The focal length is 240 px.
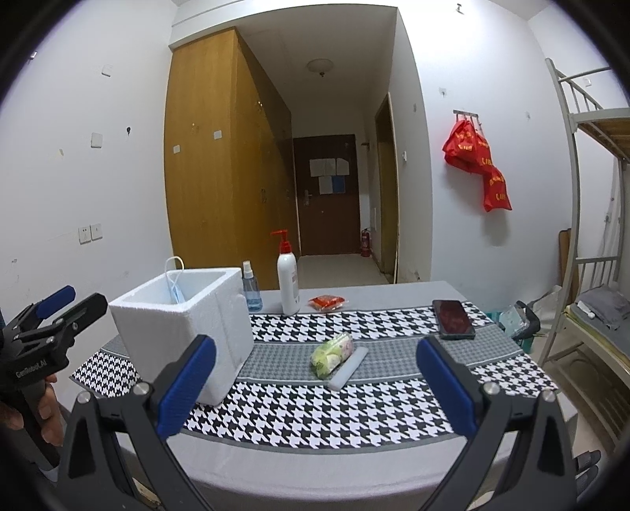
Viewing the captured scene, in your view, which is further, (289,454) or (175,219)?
(175,219)

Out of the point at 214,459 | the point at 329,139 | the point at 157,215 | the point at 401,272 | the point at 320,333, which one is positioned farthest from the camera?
the point at 329,139

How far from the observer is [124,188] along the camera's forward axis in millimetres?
1092

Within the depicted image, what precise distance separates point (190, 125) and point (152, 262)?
103.4cm

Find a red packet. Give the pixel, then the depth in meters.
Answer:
(327, 301), 0.587 meters

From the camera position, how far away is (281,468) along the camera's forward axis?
200 millimetres

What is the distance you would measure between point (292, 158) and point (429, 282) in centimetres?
356.1

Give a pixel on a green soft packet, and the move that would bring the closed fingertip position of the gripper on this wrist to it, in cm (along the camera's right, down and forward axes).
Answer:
(330, 351), offset (2.4, 9.9, 24.5)

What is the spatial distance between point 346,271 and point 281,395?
3.017 metres

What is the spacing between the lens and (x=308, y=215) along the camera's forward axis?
4.056 meters

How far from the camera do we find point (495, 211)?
1.274 m

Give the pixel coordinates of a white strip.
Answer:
[348,366]

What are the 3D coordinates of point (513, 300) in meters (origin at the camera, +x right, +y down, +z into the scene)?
(1.570, 0.258, 1.428)

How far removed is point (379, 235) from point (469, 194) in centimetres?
182.3

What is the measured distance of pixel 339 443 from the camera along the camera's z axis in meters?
0.234

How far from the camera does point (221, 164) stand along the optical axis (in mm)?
1454

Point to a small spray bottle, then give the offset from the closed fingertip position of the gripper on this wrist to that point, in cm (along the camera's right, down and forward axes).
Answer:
(251, 289), offset (-16.5, 1.9, 47.2)

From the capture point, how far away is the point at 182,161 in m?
1.459

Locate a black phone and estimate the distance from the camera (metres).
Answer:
(452,319), 0.459 metres

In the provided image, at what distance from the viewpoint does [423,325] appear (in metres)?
0.477

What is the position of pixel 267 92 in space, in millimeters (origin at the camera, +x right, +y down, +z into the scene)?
(-543, -1987, 2171)

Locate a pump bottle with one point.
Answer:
(287, 281)

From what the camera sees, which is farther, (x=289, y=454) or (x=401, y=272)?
(x=401, y=272)
